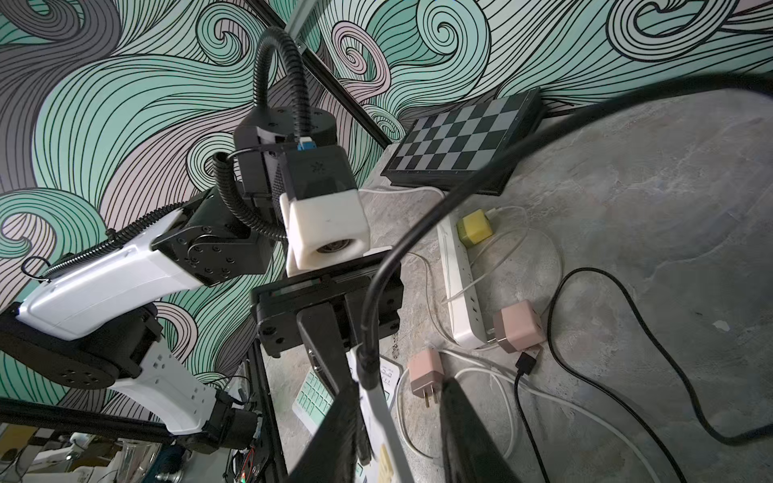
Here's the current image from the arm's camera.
Output the position of the pink charger relative to the camera: x, y, z in centimeters, axes x right, y down, z forward.
=> 13.2, 9.4, 28.6
Provide the 3D position vector of the white power strip in the camera's frame, axes x right, y down, z forward, in centimeters.
=> 8.6, 10.0, 31.0
